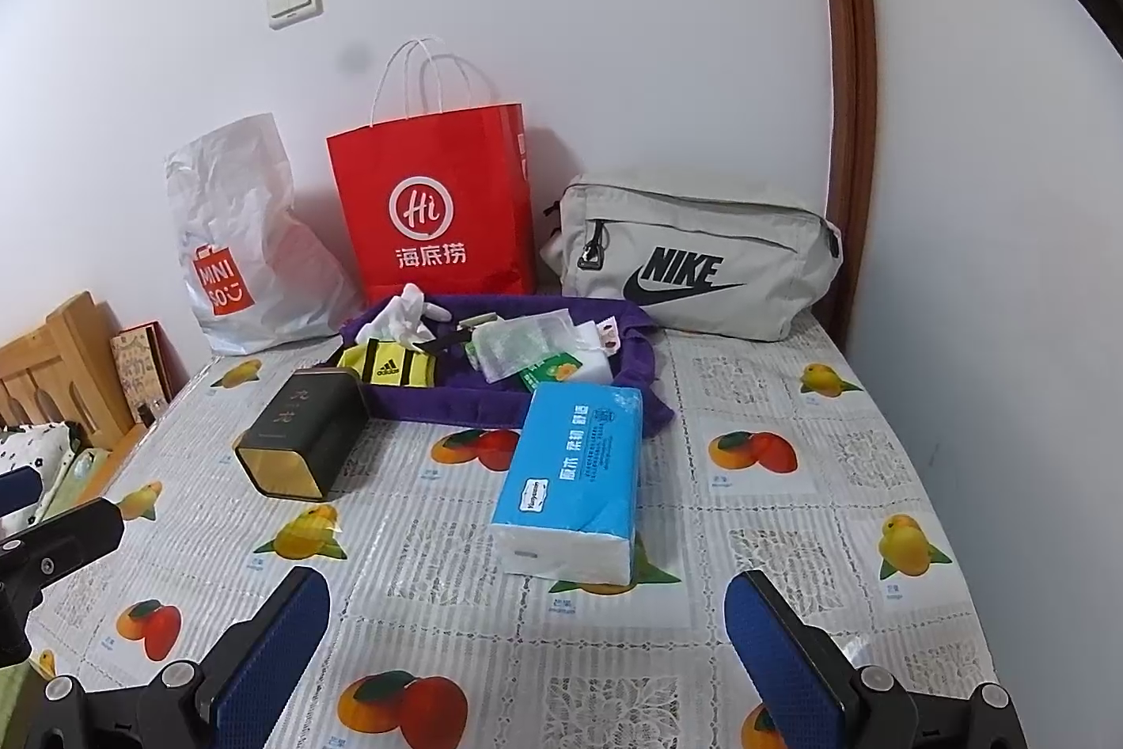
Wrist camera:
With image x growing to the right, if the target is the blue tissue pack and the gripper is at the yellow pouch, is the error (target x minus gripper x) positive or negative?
positive
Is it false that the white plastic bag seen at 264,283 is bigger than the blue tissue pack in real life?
no
